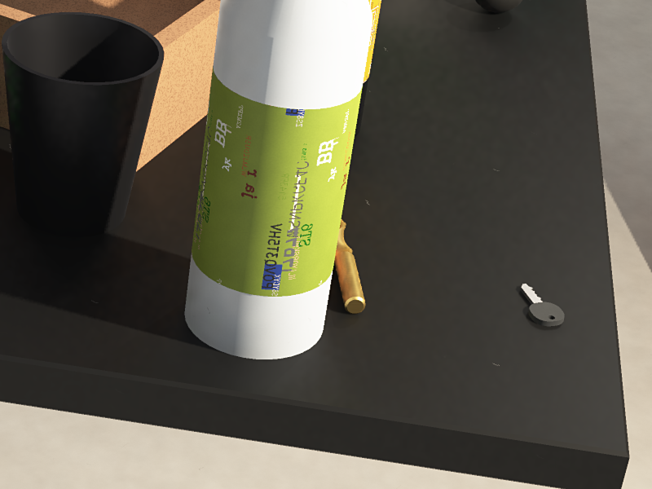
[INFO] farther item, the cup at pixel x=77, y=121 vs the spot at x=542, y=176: the spot at x=542, y=176
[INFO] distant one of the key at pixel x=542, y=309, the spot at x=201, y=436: the spot at x=201, y=436
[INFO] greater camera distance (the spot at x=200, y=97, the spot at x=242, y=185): the spot at x=200, y=97
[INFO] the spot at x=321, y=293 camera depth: 102 centimetres
